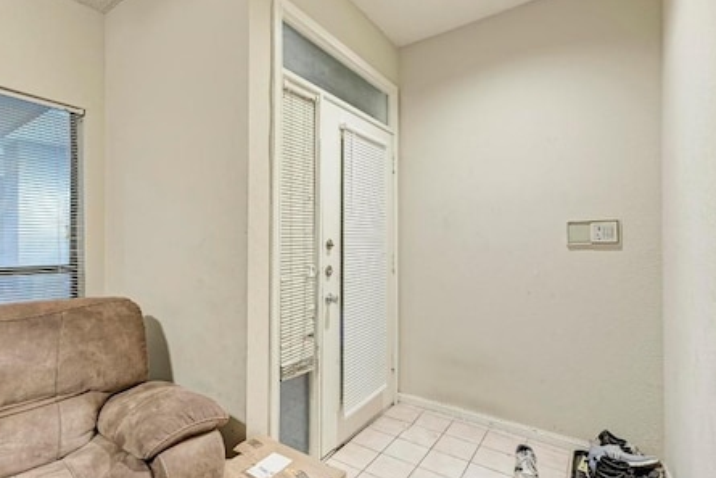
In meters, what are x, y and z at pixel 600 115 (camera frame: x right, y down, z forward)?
(1.32, -0.69, 2.36)

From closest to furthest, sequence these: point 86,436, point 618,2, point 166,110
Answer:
point 86,436
point 166,110
point 618,2

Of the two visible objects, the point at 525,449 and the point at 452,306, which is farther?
the point at 452,306

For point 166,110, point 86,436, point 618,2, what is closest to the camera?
point 86,436

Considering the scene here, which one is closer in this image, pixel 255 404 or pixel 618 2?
pixel 255 404

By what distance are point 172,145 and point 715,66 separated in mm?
2089

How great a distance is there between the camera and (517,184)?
2.56m

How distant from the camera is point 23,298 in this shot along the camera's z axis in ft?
6.34

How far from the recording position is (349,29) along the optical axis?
7.71 ft

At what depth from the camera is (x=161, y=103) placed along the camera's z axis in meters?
1.93

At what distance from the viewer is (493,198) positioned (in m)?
2.63

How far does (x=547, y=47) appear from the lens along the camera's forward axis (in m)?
2.48

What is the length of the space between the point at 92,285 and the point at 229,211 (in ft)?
4.19

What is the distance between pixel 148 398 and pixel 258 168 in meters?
1.03

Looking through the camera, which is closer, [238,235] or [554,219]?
[238,235]

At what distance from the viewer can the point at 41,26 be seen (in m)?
1.97

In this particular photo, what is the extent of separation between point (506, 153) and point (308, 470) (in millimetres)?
2119

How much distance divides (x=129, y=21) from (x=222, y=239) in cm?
155

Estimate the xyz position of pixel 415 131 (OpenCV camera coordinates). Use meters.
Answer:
(0.39, -0.78, 2.89)

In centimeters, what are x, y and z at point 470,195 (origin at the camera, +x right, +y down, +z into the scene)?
(72, -29, 270)

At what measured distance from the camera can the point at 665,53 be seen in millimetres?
2129

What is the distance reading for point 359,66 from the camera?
2.44m

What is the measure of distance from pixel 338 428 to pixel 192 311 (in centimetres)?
111
